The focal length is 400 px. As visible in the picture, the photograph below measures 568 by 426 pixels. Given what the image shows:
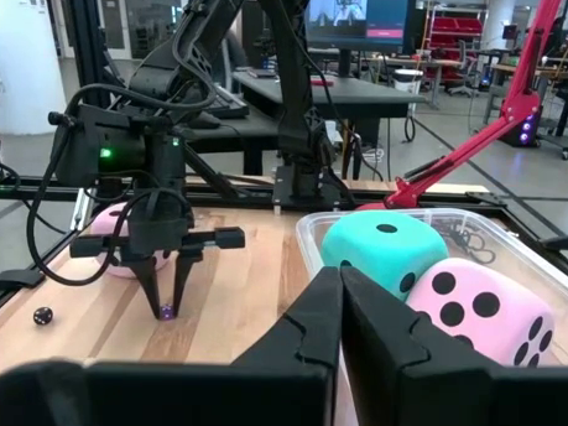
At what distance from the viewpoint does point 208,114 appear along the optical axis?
3.421 ft

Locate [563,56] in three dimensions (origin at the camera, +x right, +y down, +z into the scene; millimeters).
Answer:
(2505, -1402, 3477)

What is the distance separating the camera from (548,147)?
172.64 inches

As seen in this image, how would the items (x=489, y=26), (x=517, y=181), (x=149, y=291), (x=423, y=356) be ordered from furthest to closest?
(x=489, y=26)
(x=517, y=181)
(x=149, y=291)
(x=423, y=356)

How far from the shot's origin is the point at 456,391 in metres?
0.042

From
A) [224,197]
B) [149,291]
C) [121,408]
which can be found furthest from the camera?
[224,197]

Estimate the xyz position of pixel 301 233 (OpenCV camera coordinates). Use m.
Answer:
(0.015, 0.018, 0.351)

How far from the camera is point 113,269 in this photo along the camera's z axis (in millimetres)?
529

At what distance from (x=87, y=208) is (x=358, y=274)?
0.676 m

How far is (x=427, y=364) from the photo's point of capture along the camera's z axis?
57 millimetres

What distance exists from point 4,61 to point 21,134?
63.8cm

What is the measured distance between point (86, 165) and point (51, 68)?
4016 mm

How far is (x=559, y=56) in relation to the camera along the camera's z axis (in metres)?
3.682

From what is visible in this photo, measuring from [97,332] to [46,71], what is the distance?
4010mm

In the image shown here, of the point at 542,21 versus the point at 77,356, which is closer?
the point at 77,356

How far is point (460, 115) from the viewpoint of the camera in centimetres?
503.9

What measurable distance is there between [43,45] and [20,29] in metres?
0.195

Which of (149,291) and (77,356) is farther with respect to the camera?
(149,291)

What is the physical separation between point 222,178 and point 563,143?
457.5 cm

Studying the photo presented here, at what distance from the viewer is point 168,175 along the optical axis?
0.427 metres

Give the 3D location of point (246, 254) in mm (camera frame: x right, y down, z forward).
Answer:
(-55, 62, 602)

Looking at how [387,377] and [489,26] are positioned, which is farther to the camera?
[489,26]

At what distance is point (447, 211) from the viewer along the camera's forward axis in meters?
0.396
